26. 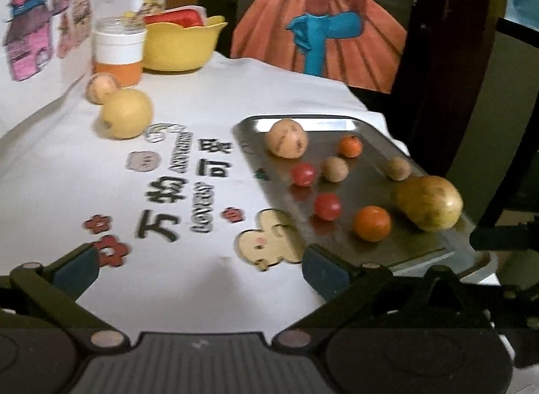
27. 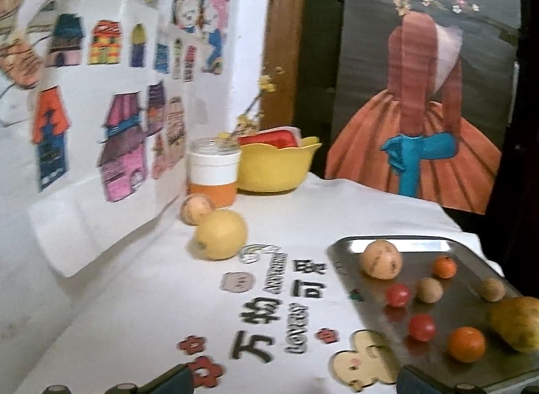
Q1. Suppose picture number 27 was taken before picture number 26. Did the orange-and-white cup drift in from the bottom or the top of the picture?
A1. The bottom.

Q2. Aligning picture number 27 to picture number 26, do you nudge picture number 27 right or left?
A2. Left.

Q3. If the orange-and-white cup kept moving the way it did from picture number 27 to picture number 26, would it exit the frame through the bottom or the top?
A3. The top.

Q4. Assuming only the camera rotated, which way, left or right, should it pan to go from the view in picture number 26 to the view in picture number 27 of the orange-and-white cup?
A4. Left.

